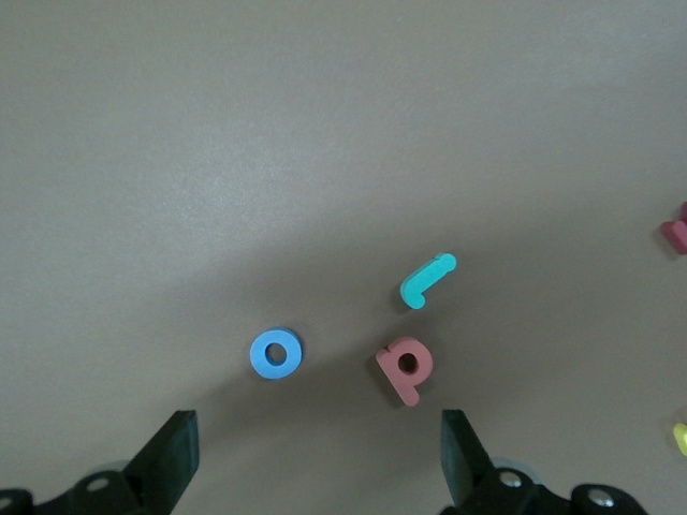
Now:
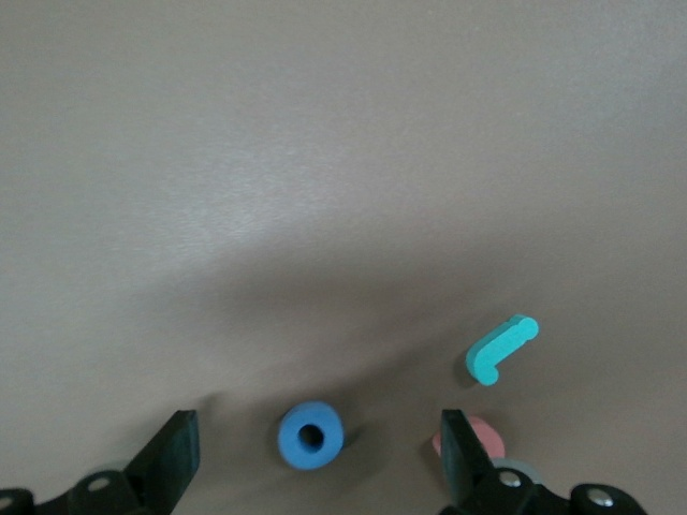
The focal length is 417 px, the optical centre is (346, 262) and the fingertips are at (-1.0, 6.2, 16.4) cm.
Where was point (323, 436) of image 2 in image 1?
[285, 352]
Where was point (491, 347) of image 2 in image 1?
[418, 278]
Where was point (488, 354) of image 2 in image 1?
[417, 284]
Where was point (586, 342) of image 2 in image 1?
[497, 271]
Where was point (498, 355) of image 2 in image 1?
[424, 285]
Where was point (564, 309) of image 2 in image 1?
[478, 245]
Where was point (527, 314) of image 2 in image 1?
[447, 251]
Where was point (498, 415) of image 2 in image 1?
[427, 333]
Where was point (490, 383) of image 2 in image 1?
[418, 307]
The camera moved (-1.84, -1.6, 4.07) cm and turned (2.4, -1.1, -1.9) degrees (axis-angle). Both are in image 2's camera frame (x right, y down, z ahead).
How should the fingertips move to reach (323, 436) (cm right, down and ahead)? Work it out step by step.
Match in image 1: (285, 352)
Lens distortion: small
Corrected for the turn = (285, 352) rotated by (-2.4, 1.1, 1.9) degrees = (289, 368)
Parallax in y = 368 - 436 = -68 px
Pixels from centre = 368 - 262 = 106 px
Depth = (focal length × move down - pixels from centre × move ahead) / parallax = (417 × (-1.6) - 106 × 4.07) / (-68) = (-667.2 - 431.42) / (-68) = -1098.62 / (-68) = 16.2 cm
Right of the camera = (x - centre x) × depth / focal length = (323 - 346) × 16.2 / 417 = -0.9 cm
Down from the camera = (y - centre y) × depth / focal length = (436 - 262) × 16.2 / 417 = 6.8 cm
Offset = (right, down, depth) - fingertips = (-0.9, 6.8, 16.2) - (-1.0, 6.2, 16.4) = (0.1, 0.6, -0.2) cm
Would closing now pinch that exact spot? yes
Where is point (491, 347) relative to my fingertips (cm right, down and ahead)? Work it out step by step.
Match in image 1: (418, 278)
Lens distortion: small
Corrected for the turn = (418, 278) rotated by (-2.4, 1.1, 1.9) degrees = (426, 298)
Parallax in x = 426 - 491 = -65 px
Pixels from centre = 426 - 346 = 80 px
Depth = (focal length × move right - pixels from centre × move ahead) / parallax = (417 × (-1.84) - 80 × 4.07) / (-65) = (-767.28 - 325.6) / (-65) = -1092.88 / (-65) = 16.8 cm
Right of the camera = (x - centre x) × depth / focal length = (491 - 346) × 16.8 / 417 = 5.8 cm
Down from the camera = (y - centre y) × depth / focal length = (347 - 262) × 16.8 / 417 = 3.4 cm
Offset = (right, down, depth) - fingertips = (5.8, 3.4, 16.8) - (-1.0, 6.2, 16.4) = (6.8, -2.8, 0.4) cm
Would closing now pinch that exact spot? no
